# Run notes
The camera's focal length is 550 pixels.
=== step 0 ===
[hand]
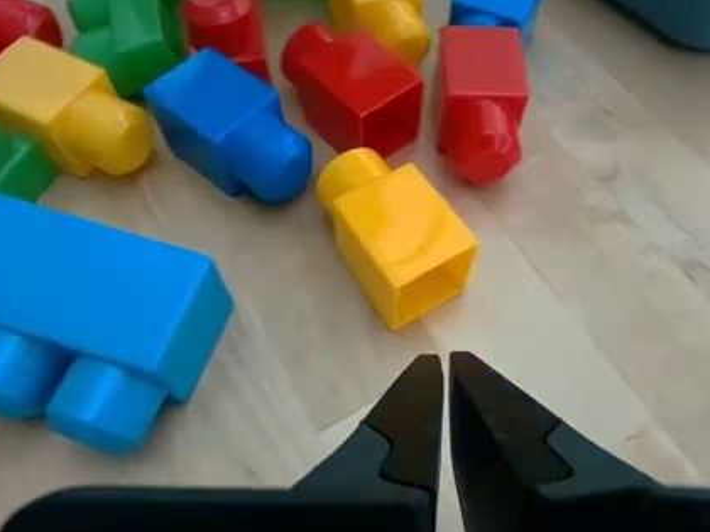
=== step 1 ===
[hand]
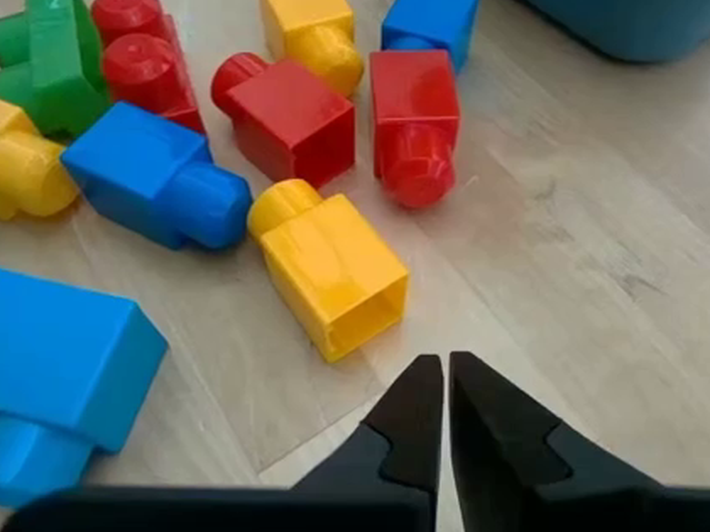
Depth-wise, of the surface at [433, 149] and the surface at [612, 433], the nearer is the surface at [612, 433].
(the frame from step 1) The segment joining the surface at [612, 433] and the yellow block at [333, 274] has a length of 102 millimetres.
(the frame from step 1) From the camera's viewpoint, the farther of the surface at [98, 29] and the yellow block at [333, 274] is the surface at [98, 29].
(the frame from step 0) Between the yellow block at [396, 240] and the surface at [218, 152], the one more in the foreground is the yellow block at [396, 240].
